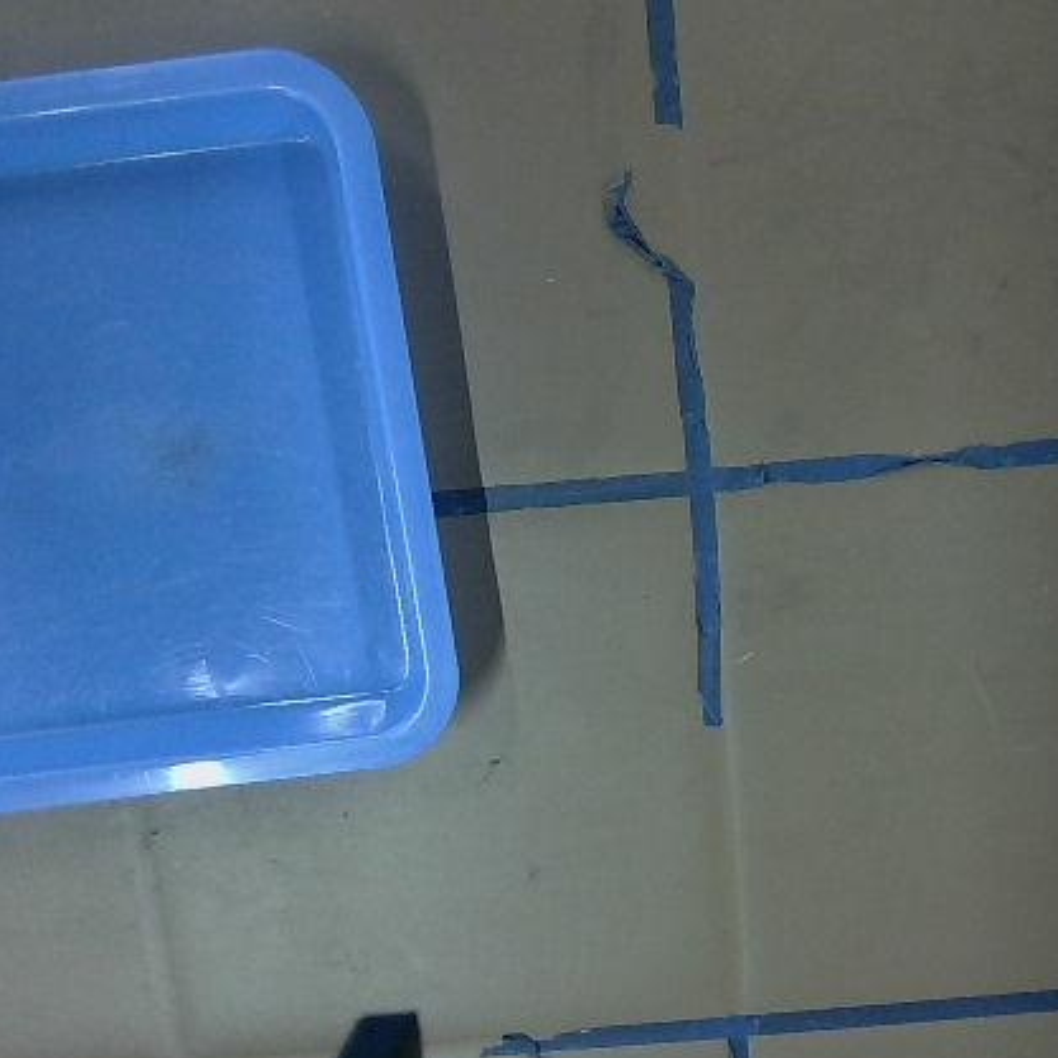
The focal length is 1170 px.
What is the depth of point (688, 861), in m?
0.499
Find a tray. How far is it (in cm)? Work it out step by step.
Position in the image: (128, 457)
Endpoints: (84, 72), (170, 793)
Size in pixels = √((170 − 84)² + (793 − 72)²) = 726 px
Actual size ≈ 26.5 cm
Depth = focal length × actual size ÷ size in pixels = 1170 × 26.5 ÷ 726 = 42.7 cm
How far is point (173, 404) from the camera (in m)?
0.458
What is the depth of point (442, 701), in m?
0.451
